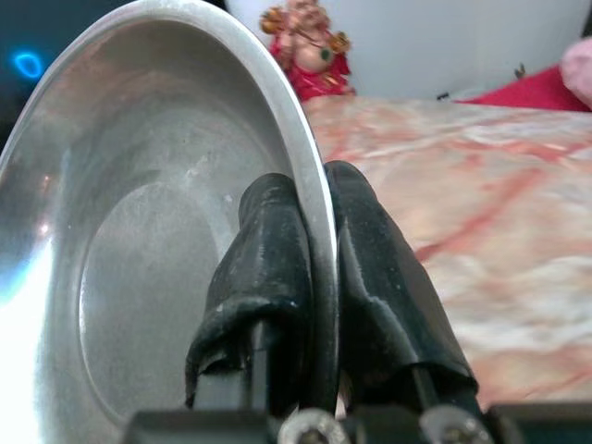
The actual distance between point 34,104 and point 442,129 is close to 56.6 cm.
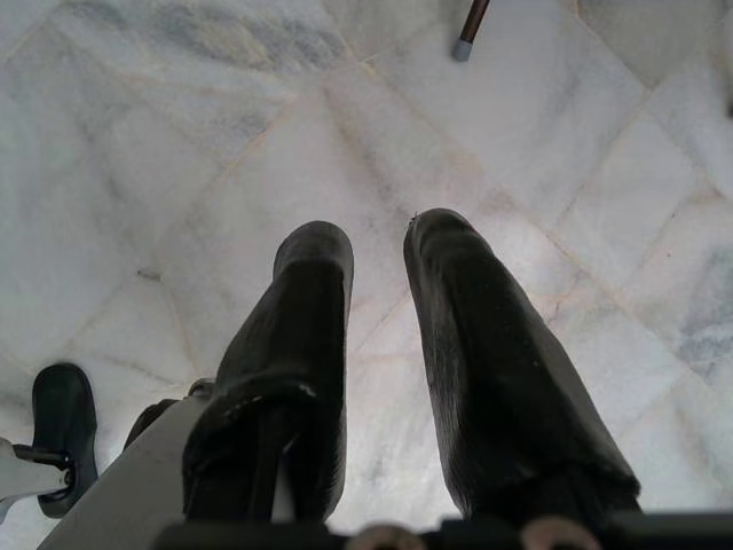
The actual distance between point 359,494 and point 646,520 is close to 62.1 cm.
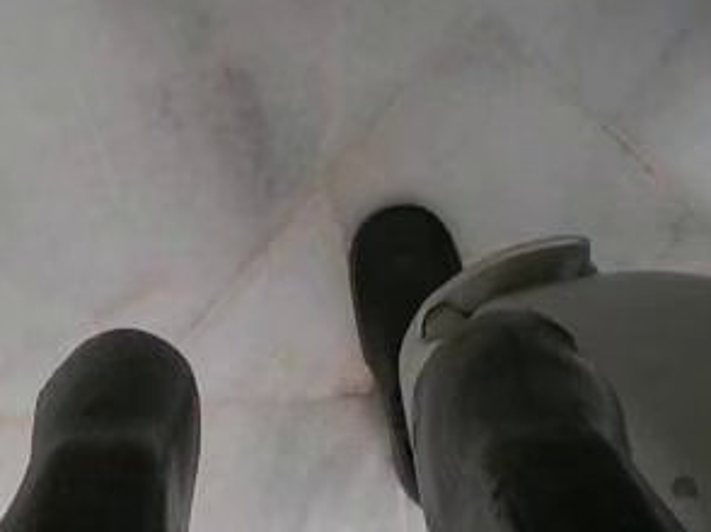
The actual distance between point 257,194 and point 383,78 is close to 9.8 cm.
